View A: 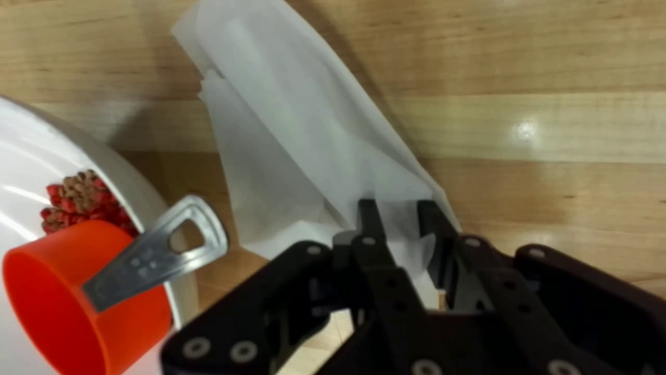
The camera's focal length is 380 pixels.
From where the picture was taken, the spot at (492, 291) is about 0.099 m away.
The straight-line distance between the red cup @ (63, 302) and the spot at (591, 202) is 0.251 m.
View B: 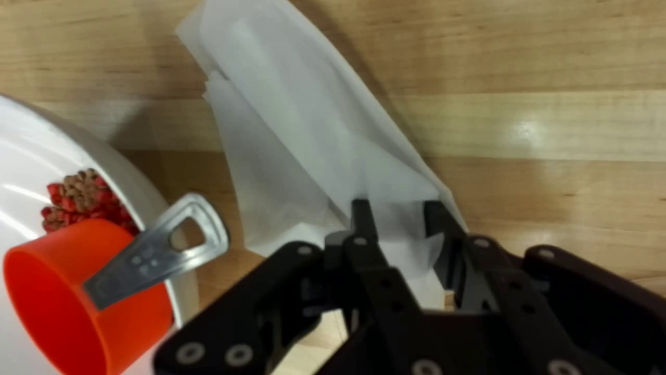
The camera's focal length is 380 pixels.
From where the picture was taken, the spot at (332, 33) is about 0.166 m away.
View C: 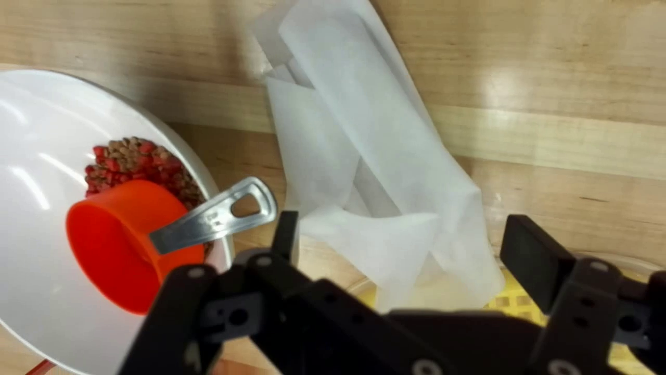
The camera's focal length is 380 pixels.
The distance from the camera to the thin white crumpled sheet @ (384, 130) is 0.206 m.
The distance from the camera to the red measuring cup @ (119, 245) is 0.241 m.
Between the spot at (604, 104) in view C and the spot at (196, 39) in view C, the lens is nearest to the spot at (604, 104) in view C.
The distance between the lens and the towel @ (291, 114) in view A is 0.169 m.
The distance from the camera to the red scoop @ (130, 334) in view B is 0.162 m.
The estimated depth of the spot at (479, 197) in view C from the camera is 0.208 m.
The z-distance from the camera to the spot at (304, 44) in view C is 0.199 m.
